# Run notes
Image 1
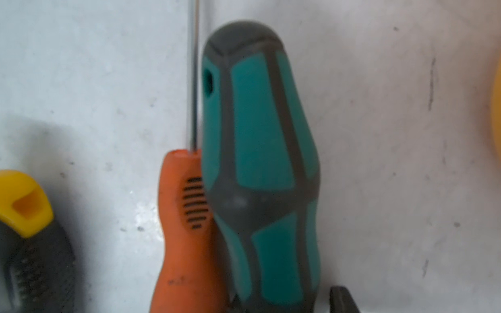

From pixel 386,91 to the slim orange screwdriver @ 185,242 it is 7.4 cm.
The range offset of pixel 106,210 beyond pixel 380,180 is 2.3 cm.
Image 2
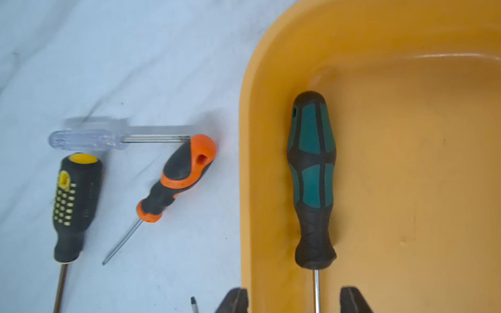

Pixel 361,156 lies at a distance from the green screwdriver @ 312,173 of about 3.8 cm.
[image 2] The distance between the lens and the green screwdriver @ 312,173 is 15.2 cm.
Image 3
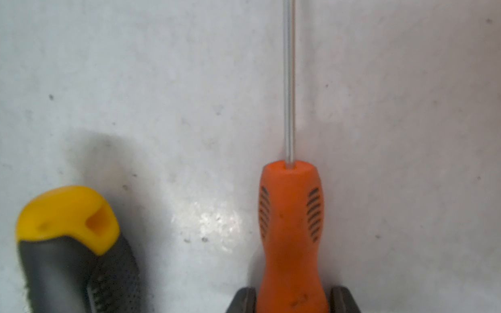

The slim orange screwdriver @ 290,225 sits 7.2 cm from the camera.
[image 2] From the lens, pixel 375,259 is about 16.4 cm away.
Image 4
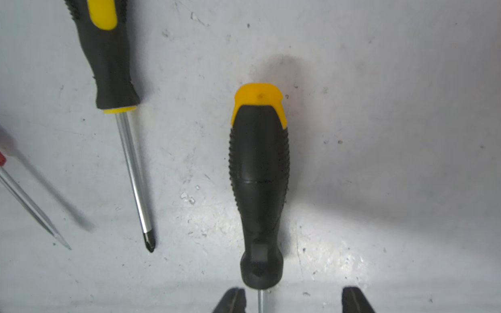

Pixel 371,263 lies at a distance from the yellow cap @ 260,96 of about 9.1 cm.
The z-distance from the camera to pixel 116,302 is 18.1 cm.
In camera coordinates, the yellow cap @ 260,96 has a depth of 10.7 cm.
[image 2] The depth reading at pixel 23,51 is 29.6 cm.
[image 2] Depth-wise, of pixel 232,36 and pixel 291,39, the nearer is pixel 291,39.
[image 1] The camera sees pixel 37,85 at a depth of 9.7 cm.
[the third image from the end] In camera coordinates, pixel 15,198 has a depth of 31.4 cm.
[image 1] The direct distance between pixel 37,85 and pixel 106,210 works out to 4.3 cm.
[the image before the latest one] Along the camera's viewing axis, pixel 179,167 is 9.1 cm out.
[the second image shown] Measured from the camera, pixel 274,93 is 14.3 cm away.
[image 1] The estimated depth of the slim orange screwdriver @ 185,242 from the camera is 8.7 cm.
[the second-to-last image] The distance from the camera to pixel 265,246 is 7.8 cm.
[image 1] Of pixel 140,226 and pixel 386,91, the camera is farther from pixel 140,226.
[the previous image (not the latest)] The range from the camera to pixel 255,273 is 9.6 cm.
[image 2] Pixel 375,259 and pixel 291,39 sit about 13.4 cm from each other.
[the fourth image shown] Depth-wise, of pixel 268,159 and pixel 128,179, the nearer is pixel 268,159.
